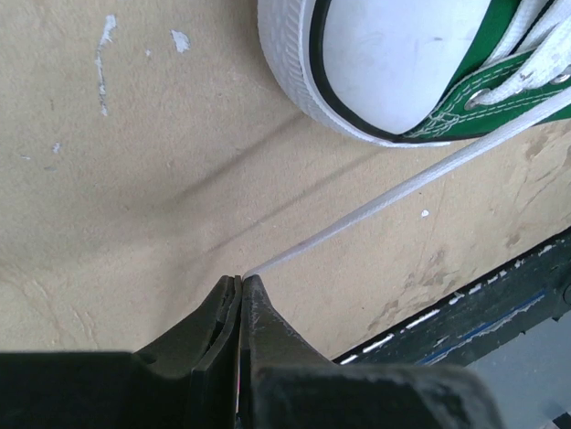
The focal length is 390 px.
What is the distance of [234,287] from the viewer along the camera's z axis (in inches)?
4.88

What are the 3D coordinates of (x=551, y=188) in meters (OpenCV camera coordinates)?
(0.179, -0.017, 0.274)

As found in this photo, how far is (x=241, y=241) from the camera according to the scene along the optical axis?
181 millimetres

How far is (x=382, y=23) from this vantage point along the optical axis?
4.18 inches

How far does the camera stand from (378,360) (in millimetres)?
301

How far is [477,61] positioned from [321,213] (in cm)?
9.0

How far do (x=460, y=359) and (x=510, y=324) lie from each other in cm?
5.4

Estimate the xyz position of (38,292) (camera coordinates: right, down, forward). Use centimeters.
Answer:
(-9.8, 3.1, 15.0)

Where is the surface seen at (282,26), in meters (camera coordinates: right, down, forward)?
(-0.001, -0.050, 0.106)

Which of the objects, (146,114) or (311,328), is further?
(311,328)

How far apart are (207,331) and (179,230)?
3.25 inches

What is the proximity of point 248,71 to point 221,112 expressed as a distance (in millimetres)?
17

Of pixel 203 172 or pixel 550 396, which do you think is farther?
pixel 550 396

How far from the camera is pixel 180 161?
0.146 m

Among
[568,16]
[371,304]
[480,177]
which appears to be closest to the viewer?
[568,16]

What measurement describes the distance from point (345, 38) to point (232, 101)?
5.1 centimetres

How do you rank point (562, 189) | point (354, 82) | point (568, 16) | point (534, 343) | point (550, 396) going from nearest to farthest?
point (354, 82) → point (568, 16) → point (562, 189) → point (534, 343) → point (550, 396)

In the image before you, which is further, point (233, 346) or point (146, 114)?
point (146, 114)

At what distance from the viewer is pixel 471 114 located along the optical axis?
0.513ft

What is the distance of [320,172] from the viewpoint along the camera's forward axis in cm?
17.9

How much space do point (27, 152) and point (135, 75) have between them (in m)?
0.043

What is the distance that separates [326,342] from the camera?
0.263m

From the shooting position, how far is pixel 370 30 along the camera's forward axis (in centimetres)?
10.6
